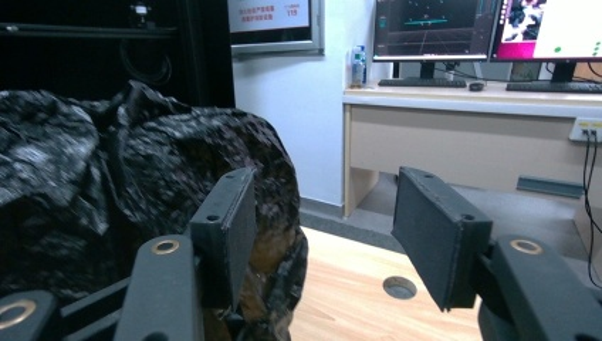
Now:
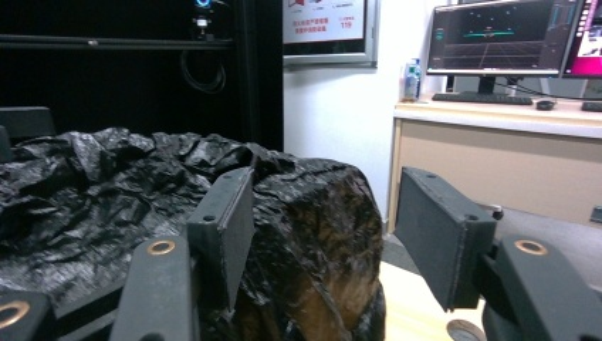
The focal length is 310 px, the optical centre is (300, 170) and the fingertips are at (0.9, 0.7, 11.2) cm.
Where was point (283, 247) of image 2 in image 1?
[168, 176]
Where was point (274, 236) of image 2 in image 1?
[158, 165]
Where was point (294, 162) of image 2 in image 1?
[191, 108]
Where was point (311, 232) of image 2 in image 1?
[208, 170]
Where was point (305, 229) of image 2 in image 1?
[201, 167]
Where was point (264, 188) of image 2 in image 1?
[154, 125]
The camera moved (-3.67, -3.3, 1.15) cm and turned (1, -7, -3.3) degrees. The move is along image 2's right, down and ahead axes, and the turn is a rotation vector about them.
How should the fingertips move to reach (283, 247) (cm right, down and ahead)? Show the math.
In image 1: (168, 176)
Lens distortion: small
Corrected for the turn = (168, 176) rotated by (-1, 7, 3.3) degrees = (210, 175)
Parallax in x = 210 − 283 = -73 px
Pixels from centre = 210 − 300 = -90 px
Depth = (focal length × move right − pixels from centre × move ahead) / parallax = (310 × (-3.67) − (-90) × 1.15) / (-73) = (-1137.7 − (-103.5)) / (-73) = -1034.2 / (-73) = 14.2 cm
Right of the camera = (x − centre x) × depth / focal length = (283 − 300) × 14.2 / 310 = -0.8 cm
Down from the camera = (y − centre y) × depth / focal length = (247 − 170) × 14.2 / 310 = 3.5 cm
From the fingertips = (right, down, depth) − fingertips = (-0.8, 3.5, 14.2) − (0.9, 0.7, 11.2) = (-1.7, 2.8, 3.0) cm
If I closed now, would that point be between the fingertips? no
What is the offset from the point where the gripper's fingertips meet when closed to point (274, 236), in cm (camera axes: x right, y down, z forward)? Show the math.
In image 1: (158, 165)
Lens distortion: small
Corrected for the turn = (158, 165) rotated by (-1, 7, 3.3) degrees = (202, 164)
Parallax in x = 202 − 274 = -72 px
Pixels from centre = 202 − 300 = -98 px
Depth = (focal length × move right − pixels from centre × move ahead) / parallax = (310 × (-3.67) − (-98) × 1.15) / (-72) = (-1137.7 − (-112.7)) / (-72) = -1025 / (-72) = 14.2 cm
Right of the camera = (x − centre x) × depth / focal length = (274 − 300) × 14.2 / 310 = -1.2 cm
Down from the camera = (y − centre y) × depth / focal length = (236 − 170) × 14.2 / 310 = 3.0 cm
From the fingertips = (right, down, depth) − fingertips = (-1.2, 3.0, 14.2) − (0.9, 0.7, 11.2) = (-2.1, 2.3, 3.0) cm
If I closed now, would that point be between the fingertips? no
